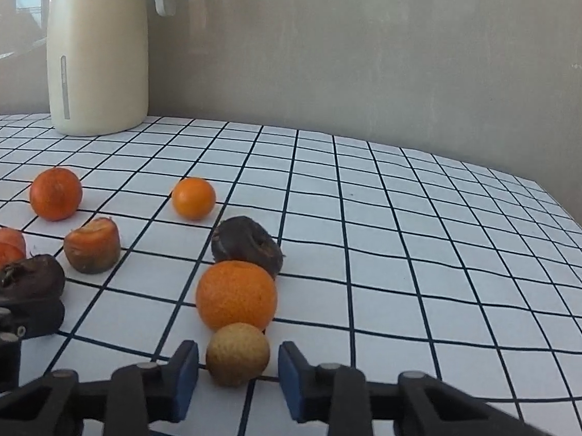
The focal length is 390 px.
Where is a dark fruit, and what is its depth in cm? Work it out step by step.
Pixel: (239, 237)
Endpoints: (213, 233), (282, 253)
Span in the image = sqrt((282 - 213)^2 + (253 - 233)^2) = 72 px
Actual span ≈ 4.0 cm
Depth = focal length * actual span / span in the image = 390 * 4.0 / 72 = 21.7 cm
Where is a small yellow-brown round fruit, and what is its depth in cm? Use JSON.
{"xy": [239, 346], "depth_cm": 13.8}
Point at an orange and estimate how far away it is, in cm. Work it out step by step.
Pixel: (236, 291)
Endpoints: (195, 295), (276, 295)
Span in the image = 276 - 195 = 81 px
Actual span ≈ 3.8 cm
Depth = focal length * actual span / span in the image = 390 * 3.8 / 81 = 18.3 cm
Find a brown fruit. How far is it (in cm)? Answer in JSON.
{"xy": [90, 246], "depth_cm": 21.0}
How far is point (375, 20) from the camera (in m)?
0.40
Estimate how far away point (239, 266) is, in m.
0.18
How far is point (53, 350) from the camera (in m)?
0.17
